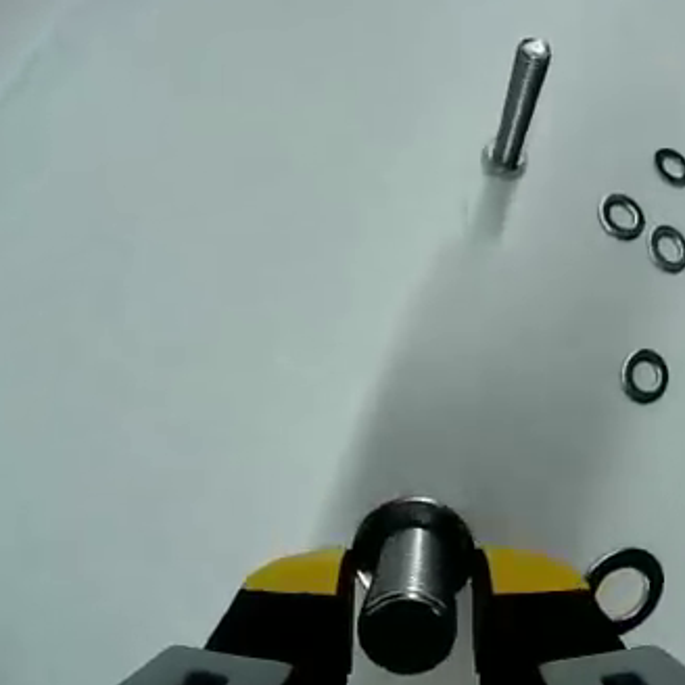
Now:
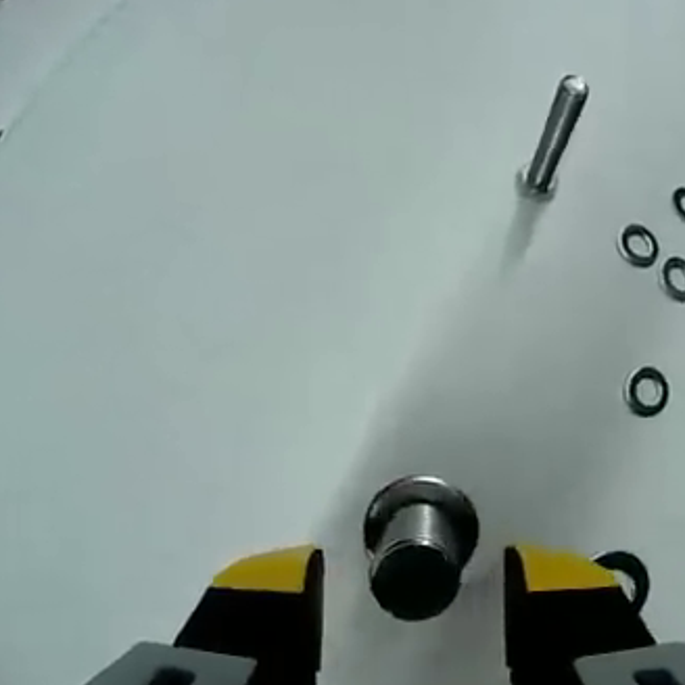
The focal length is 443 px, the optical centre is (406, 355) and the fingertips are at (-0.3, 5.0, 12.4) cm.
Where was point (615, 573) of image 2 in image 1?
[625, 571]
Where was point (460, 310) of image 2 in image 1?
[435, 306]
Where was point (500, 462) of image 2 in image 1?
[492, 462]
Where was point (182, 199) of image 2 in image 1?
[138, 217]
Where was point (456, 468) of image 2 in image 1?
[446, 476]
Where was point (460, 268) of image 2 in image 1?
[430, 260]
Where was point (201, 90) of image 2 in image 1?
[148, 100]
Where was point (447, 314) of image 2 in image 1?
[422, 311]
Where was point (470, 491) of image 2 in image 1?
[463, 507]
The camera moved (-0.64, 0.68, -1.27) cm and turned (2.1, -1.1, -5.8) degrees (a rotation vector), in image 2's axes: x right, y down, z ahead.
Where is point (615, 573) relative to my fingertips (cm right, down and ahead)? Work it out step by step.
Match in image 1: (625, 571)
Lens distortion: too large to triangulate
Depth by eye ≈ 14.0 cm
Right of the camera ≈ 7.9 cm
Down from the camera ≈ 8.3 cm
From the fingertips = (right, down, depth) - fingertips = (7.9, 8.3, 14.0) - (-0.3, 5.0, 12.4) = (8.2, 3.3, 1.6) cm
Would the fingertips close on that exact spot? no
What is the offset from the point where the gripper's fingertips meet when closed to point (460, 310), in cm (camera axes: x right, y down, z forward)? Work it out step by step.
Match in image 1: (435, 306)
Lens distortion: small
Without the rotation = (435, 306) rotated by (-2.1, 1.1, 5.8) degrees = (447, 326)
Disparity in y = 326 - 310 = 16 px
Pixels from centre = 326 - 355 = -29 px
Depth = (focal length × move down - pixels from centre × move ahead) / disparity = (443 × 0.68 - (-29) × (-1.27)) / 16 = (301.24 - 36.83) / 16 = 264.41 / 16 = 16.5 cm
Right of the camera = (x - centre x) × depth / focal length = (460 - 406) × 16.5 / 443 = 2.0 cm
Down from the camera = (y - centre y) × depth / focal length = (310 - 355) × 16.5 / 443 = -1.7 cm
From the fingertips = (right, down, depth) - fingertips = (2.0, -1.7, 16.5) - (-0.3, 5.0, 12.4) = (2.3, -6.7, 4.1) cm
Would the fingertips close on that exact spot? no
